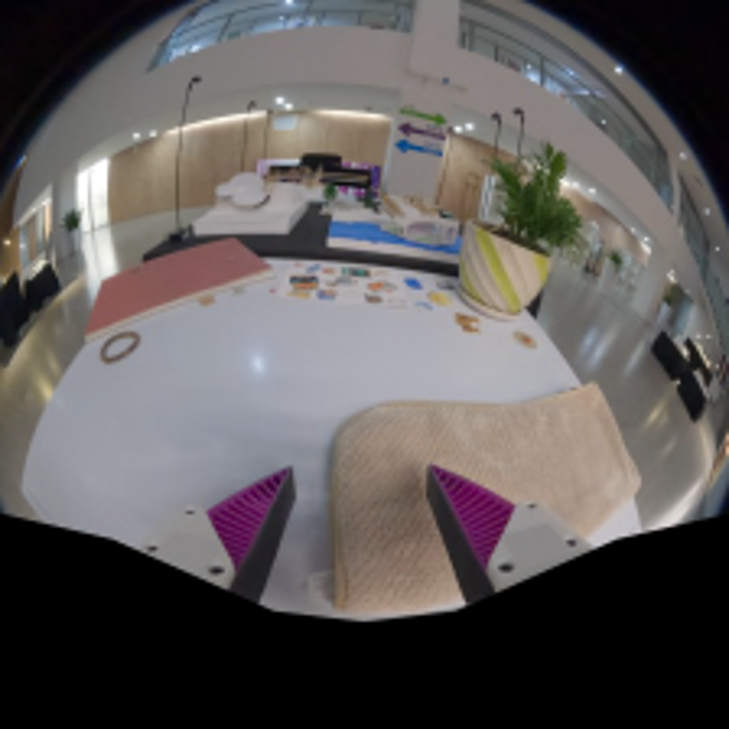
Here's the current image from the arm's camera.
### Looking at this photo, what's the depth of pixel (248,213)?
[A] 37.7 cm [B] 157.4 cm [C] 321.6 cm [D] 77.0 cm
[D]

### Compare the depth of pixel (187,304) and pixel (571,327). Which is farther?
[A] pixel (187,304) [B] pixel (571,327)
[B]

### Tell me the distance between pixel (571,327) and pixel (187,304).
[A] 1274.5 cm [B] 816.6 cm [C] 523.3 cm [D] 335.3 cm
[D]

